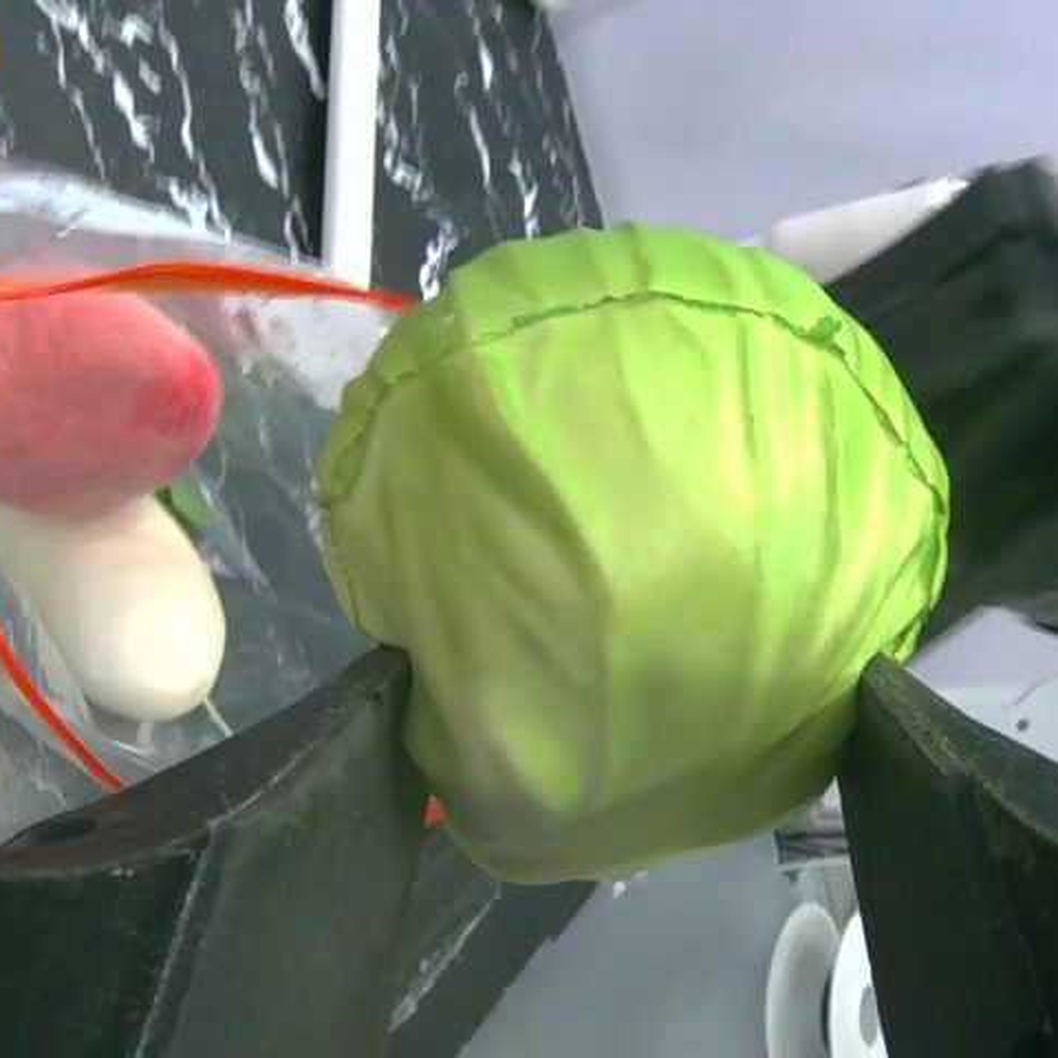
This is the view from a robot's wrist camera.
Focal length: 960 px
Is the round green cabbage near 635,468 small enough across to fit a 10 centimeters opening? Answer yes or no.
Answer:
Yes.
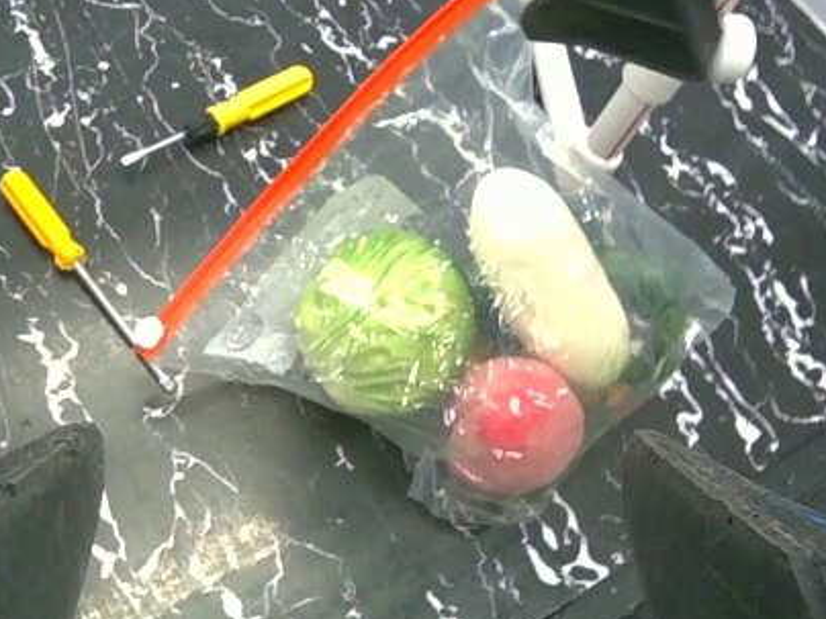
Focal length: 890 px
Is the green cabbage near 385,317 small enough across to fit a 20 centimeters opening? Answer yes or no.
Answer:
Yes.
